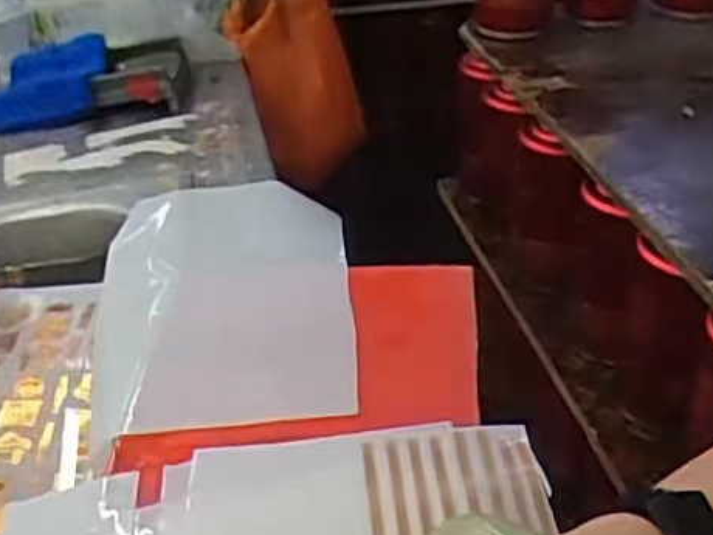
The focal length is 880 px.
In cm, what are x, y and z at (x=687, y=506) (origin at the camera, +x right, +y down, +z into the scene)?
(10.7, 7.7, 28.6)

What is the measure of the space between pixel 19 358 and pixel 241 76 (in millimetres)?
458

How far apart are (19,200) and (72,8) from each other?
31.7 centimetres

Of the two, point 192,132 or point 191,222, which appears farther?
point 192,132

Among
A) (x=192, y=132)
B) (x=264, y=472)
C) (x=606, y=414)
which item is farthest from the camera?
(x=192, y=132)

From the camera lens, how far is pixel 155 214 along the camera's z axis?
0.77 meters

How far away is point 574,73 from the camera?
0.84 m

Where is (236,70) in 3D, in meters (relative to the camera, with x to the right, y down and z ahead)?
(-0.141, -0.231, 1.028)

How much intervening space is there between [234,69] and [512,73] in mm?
332

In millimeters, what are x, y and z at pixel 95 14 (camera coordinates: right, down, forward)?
(-306, -296, 1022)

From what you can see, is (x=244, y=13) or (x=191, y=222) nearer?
(x=191, y=222)

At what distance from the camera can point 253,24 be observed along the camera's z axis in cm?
105.7

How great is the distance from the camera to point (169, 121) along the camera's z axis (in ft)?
3.07

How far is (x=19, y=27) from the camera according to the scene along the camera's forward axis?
103.7 cm

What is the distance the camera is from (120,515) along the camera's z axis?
18.83 inches

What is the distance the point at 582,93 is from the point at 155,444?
1.693 feet

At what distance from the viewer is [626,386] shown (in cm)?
79.1

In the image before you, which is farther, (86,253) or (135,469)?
(86,253)

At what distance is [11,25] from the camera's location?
1047 mm

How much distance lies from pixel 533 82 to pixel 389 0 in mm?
1146

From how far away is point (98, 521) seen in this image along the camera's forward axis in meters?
0.48

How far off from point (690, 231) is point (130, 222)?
458 millimetres

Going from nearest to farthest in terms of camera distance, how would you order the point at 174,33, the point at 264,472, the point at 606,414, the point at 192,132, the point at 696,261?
1. the point at 264,472
2. the point at 696,261
3. the point at 606,414
4. the point at 192,132
5. the point at 174,33
